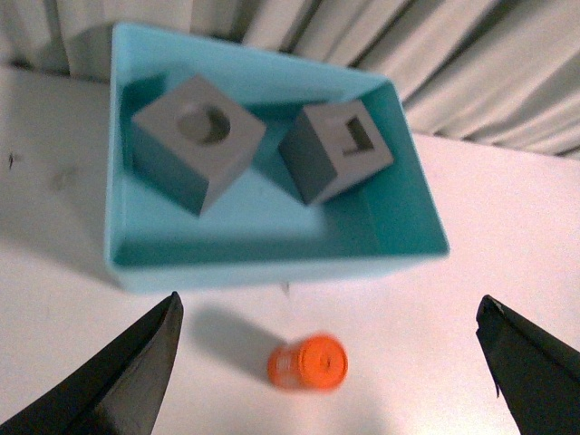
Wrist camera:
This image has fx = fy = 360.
Prompt: What's the left-right separation from the fingertips to the box at pixel (149, 227) (mm)? Positive means left.
Response: 147

Prompt: If the gripper moves 200 millimeters in the direction it points, is it still short of the orange cylinder at pixel (313, 362), or not? Answer yes or no.
Response: no

Prompt: Looking at this photo, what's the depth of the box at pixel (149, 227) (mm)?
Response: 357

Prompt: For pointing straight at the orange cylinder at pixel (313, 362), is the needed shift up or down in the camera frame?
Response: down

